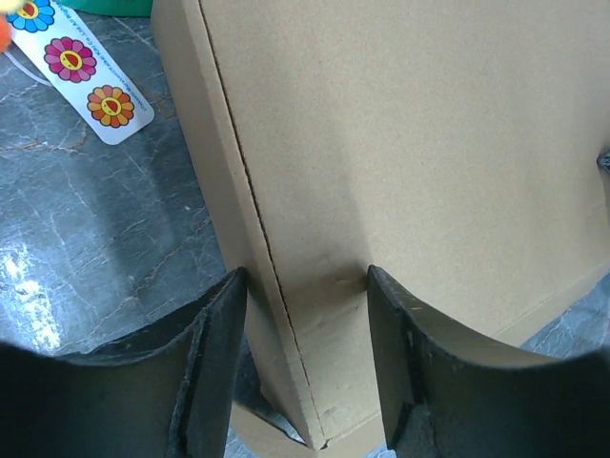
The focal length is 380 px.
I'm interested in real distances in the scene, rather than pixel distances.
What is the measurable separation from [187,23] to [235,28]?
0.048 feet

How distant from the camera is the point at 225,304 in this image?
11.3 cm

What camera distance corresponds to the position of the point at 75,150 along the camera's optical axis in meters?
0.152

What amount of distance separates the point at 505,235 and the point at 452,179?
0.049 metres

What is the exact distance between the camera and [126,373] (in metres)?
0.054

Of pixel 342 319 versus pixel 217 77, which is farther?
pixel 342 319

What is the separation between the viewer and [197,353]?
8.7 centimetres

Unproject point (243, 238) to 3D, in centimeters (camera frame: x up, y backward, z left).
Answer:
(-0.3, -13.0, 2.3)

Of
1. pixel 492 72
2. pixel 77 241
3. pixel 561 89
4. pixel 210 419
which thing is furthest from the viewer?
pixel 561 89

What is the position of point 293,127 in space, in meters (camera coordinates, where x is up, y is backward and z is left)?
(0.035, -0.128, 0.006)

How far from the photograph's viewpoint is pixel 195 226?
0.176 metres

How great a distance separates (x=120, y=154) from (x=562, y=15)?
24.2 cm

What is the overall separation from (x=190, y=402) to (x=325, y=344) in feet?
0.221

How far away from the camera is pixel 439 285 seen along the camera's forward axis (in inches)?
6.68

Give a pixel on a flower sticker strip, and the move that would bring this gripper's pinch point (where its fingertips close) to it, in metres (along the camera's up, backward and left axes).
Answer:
(95, 91), offset (0.076, -0.003, 0.087)

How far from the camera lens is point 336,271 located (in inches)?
5.54

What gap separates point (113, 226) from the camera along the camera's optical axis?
0.159 metres

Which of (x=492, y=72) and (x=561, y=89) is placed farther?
(x=561, y=89)
